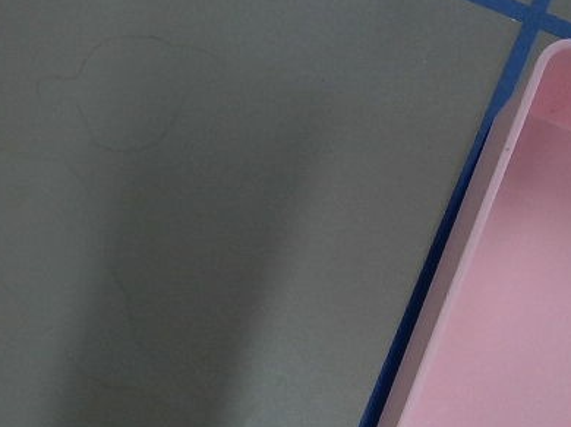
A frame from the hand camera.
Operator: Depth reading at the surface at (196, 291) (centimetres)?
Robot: 38.8 centimeters
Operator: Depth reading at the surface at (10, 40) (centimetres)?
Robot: 39.9 centimeters
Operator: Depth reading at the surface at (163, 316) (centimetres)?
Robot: 38.9 centimeters
